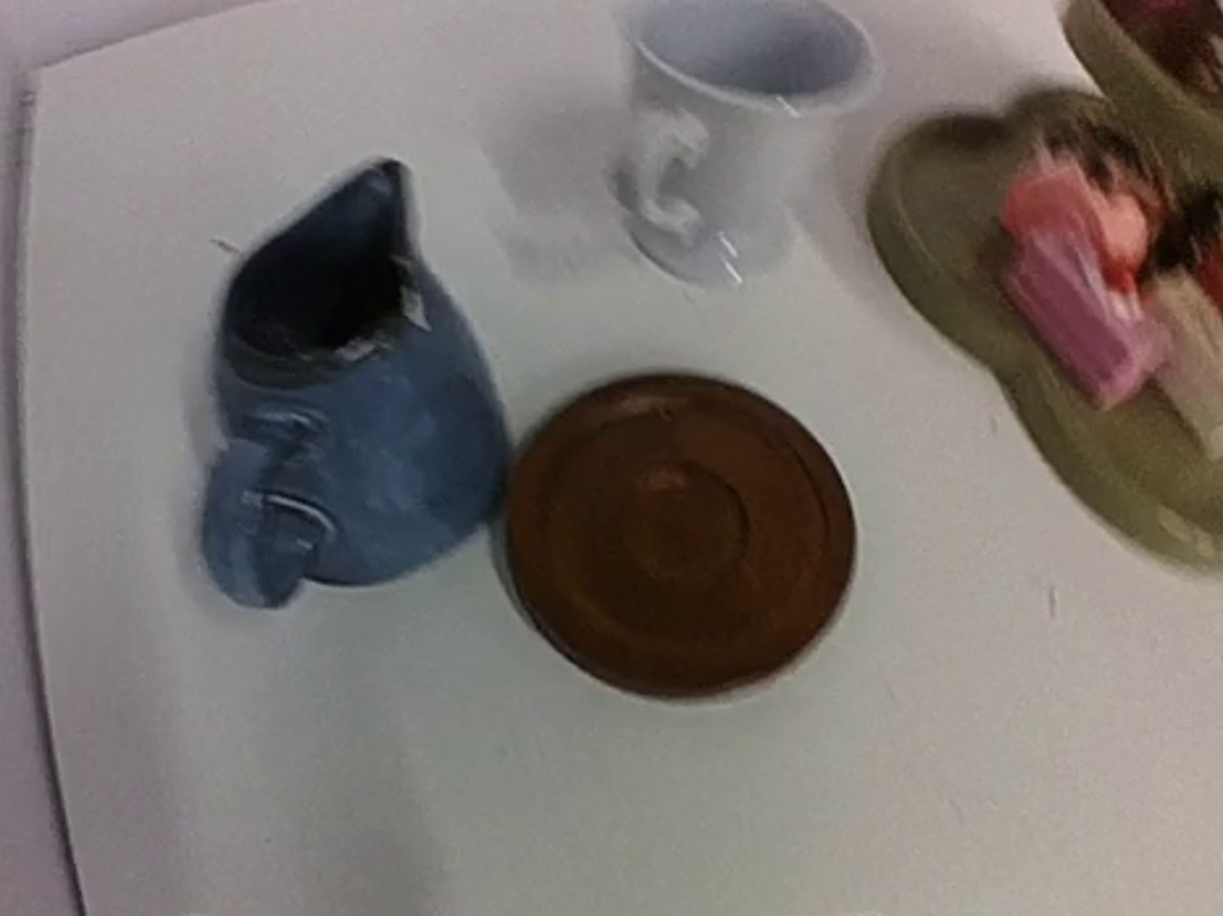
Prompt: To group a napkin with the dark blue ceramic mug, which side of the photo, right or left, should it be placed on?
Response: Left

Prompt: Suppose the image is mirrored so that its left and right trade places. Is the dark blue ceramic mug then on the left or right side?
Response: Right

